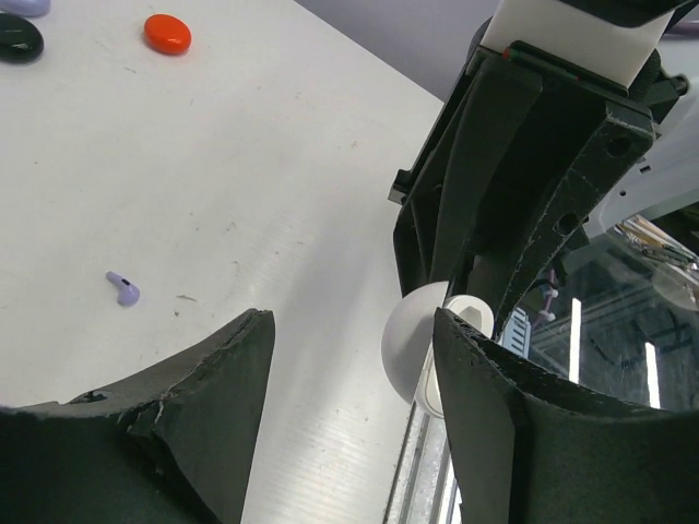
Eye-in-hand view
Q: Looking at this photo, what's the depth of the spot at column 607, row 264?
a: 0.672 m
b: 0.414 m
c: 1.091 m
d: 0.255 m
A: a
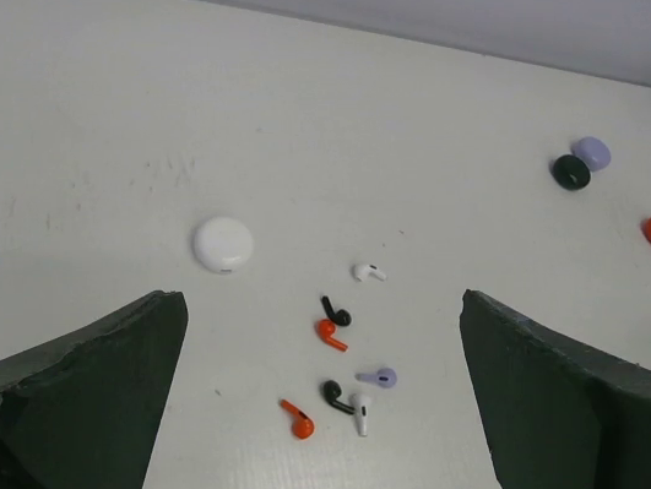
Q: Looking at this photo, what's the depth of the spot at column 494, row 5?
a: 0.627 m
b: 0.890 m
A: a
